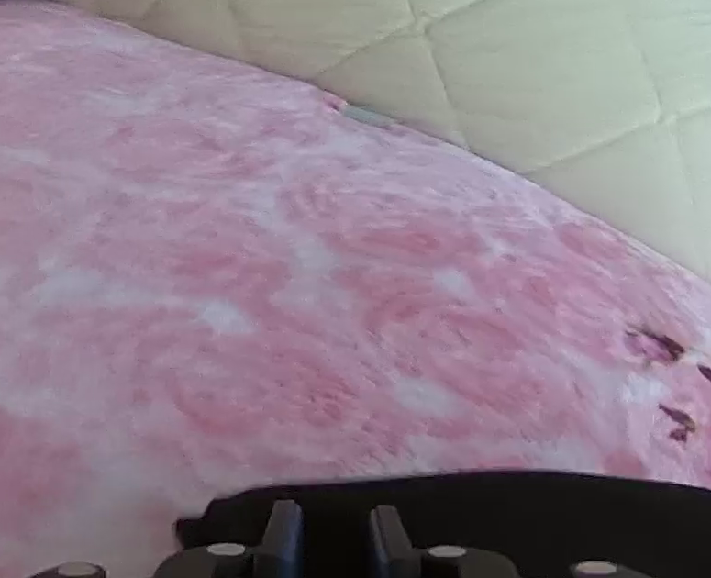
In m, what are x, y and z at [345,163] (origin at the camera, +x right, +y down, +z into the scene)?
(-0.006, -0.078, 0.420)

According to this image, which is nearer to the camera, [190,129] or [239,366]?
[239,366]

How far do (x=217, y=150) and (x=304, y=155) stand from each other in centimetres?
5.5

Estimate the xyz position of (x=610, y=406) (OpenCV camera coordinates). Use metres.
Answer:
(0.112, 0.050, 0.281)

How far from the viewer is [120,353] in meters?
0.228

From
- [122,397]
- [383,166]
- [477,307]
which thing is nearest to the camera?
[122,397]

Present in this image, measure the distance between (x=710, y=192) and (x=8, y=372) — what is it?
495 millimetres

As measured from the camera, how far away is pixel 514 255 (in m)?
0.379

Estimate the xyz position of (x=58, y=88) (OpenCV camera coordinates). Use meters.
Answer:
(-0.196, -0.138, 0.413)

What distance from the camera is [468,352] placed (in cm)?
28.1

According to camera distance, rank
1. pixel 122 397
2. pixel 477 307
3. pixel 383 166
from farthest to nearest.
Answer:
1. pixel 383 166
2. pixel 477 307
3. pixel 122 397

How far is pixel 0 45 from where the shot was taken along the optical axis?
462 mm

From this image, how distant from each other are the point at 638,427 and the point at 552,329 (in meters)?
0.067

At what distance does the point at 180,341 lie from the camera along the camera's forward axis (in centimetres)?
24.1

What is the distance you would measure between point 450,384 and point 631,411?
0.092 m

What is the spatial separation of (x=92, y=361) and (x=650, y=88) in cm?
44.8

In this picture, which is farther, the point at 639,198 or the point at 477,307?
the point at 639,198

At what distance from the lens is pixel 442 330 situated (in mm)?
290

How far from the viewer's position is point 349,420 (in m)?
0.229

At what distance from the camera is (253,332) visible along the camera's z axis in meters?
0.255

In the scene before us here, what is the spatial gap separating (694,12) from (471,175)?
0.245m

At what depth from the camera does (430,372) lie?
0.866 ft

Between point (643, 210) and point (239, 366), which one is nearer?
point (239, 366)
